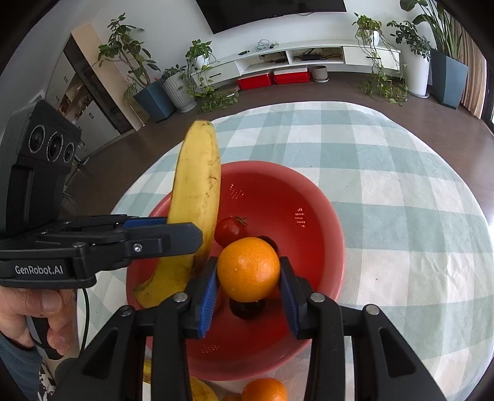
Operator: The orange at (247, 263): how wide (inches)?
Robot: 1.4
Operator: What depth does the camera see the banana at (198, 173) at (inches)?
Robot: 4.5
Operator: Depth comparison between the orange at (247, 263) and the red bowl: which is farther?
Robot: red bowl
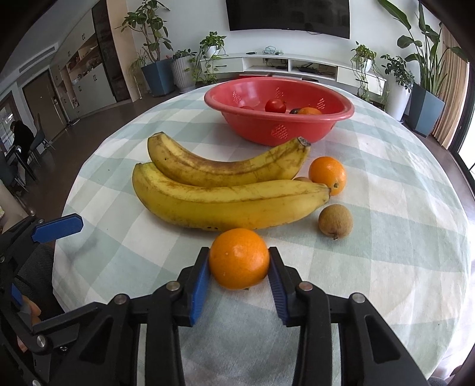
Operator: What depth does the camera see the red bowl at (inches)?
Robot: 6.7
